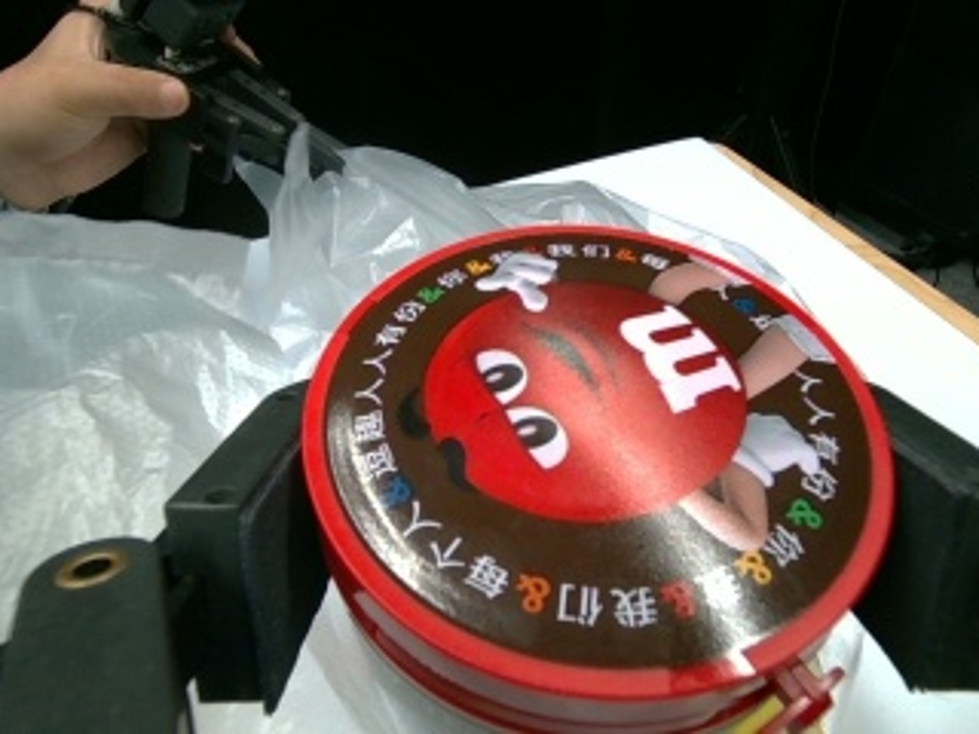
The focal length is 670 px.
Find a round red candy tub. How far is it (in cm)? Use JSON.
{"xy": [598, 460], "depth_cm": 7.4}
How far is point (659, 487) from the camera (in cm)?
7.2
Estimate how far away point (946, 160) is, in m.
1.405
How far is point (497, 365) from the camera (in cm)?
8.3
